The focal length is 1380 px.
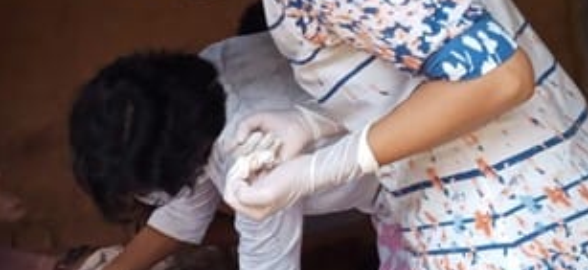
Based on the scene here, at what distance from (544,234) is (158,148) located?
0.65 metres

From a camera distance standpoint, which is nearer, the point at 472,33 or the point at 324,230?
the point at 472,33

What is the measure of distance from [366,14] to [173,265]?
1.28 metres

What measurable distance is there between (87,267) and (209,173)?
0.62 m

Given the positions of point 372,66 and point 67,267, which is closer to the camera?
point 372,66

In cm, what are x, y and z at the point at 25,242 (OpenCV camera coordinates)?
(-85, 34, 432)

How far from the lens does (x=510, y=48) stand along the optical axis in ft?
5.32

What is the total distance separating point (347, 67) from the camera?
1.84 meters

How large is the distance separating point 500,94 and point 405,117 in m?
0.12

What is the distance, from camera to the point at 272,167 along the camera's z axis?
194 centimetres

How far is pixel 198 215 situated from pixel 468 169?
853mm

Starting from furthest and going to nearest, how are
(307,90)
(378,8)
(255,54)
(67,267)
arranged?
(67,267), (255,54), (307,90), (378,8)

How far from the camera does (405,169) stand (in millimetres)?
1858

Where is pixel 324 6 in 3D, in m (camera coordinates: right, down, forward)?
(0.04, -0.15, 1.65)

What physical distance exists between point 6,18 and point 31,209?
605 mm

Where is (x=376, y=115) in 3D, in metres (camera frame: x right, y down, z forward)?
(0.11, -0.03, 1.89)

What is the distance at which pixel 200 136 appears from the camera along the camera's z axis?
217cm

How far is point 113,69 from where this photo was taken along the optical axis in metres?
2.24

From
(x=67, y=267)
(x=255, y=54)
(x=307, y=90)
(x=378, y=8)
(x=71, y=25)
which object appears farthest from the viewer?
(x=71, y=25)

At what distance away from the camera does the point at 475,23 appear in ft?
5.30

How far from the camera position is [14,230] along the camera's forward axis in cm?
432

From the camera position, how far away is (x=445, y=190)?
1814 millimetres

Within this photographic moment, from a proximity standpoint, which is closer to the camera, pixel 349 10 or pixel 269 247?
pixel 349 10
